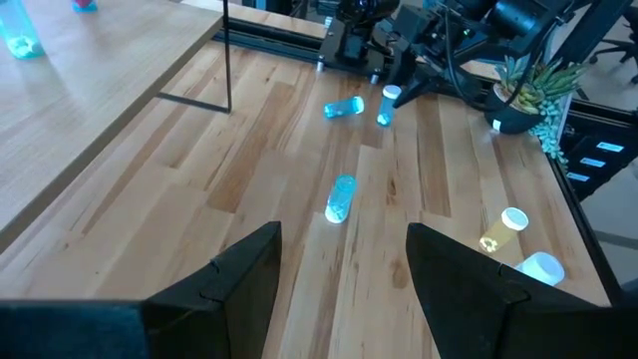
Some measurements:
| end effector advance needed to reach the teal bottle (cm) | 23.3 |
